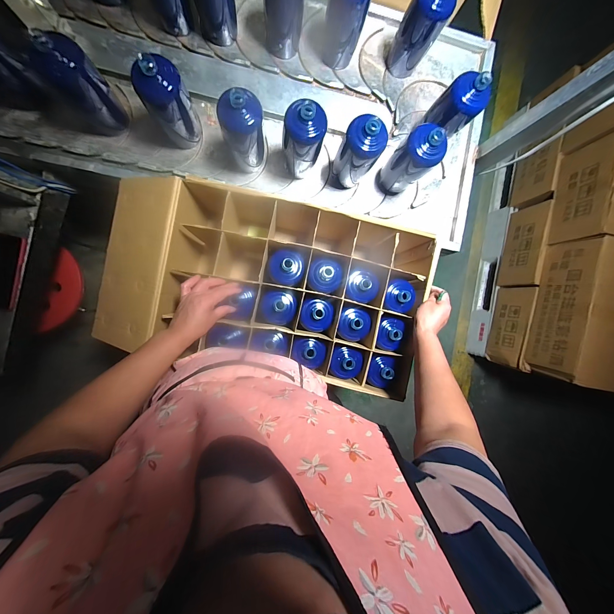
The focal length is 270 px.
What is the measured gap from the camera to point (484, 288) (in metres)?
1.421

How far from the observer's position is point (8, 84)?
0.530 meters

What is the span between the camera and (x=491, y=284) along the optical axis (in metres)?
1.373

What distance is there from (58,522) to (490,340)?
1.564 metres

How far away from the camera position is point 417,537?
7.18 inches

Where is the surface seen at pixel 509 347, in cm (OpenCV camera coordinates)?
(91.2, 18.4, 120.4)

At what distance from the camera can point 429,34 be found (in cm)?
56.1

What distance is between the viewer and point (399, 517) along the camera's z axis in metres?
0.192

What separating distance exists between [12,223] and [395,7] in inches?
40.13

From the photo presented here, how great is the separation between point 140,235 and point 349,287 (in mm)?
452

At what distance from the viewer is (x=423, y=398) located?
0.445 m

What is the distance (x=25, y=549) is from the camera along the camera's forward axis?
0.443 feet

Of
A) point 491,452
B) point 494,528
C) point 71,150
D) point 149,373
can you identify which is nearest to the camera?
point 494,528

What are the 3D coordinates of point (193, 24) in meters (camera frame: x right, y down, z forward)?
(-0.255, -0.633, 0.599)

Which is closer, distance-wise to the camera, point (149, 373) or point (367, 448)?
point (367, 448)

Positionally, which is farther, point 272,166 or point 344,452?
point 272,166

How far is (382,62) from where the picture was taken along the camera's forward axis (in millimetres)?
654

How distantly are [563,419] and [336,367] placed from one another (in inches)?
49.46

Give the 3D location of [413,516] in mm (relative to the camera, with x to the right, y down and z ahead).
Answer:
(78, 153, 195)

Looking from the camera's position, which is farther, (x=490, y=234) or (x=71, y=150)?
(x=490, y=234)

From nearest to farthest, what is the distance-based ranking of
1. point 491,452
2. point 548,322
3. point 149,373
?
point 149,373 → point 548,322 → point 491,452

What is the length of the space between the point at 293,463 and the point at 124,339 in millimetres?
474

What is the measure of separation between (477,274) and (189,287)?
1486 millimetres
